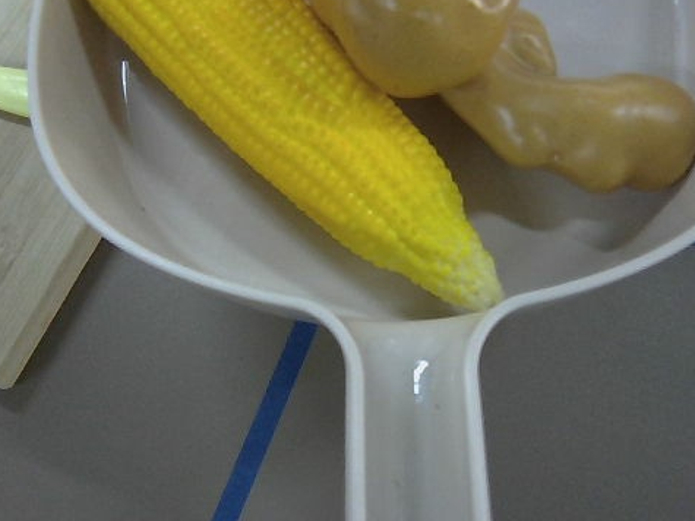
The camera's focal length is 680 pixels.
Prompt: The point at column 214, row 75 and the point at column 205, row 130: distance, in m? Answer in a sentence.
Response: The real-world distance between the point at column 214, row 75 and the point at column 205, row 130 is approximately 0.026 meters.

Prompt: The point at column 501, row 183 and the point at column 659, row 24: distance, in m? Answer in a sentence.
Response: The real-world distance between the point at column 501, row 183 and the point at column 659, row 24 is approximately 0.076 meters.

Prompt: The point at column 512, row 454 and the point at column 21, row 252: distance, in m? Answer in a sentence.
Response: The real-world distance between the point at column 512, row 454 and the point at column 21, row 252 is approximately 0.223 meters.

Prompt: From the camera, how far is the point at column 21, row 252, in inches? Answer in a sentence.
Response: The depth of the point at column 21, row 252 is 11.6 inches.

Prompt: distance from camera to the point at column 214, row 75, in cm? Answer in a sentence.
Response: The camera sees the point at column 214, row 75 at a depth of 19.4 centimeters.

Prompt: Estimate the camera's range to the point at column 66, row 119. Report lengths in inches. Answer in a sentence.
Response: From where the picture was taken, the point at column 66, row 119 is about 7.4 inches away.

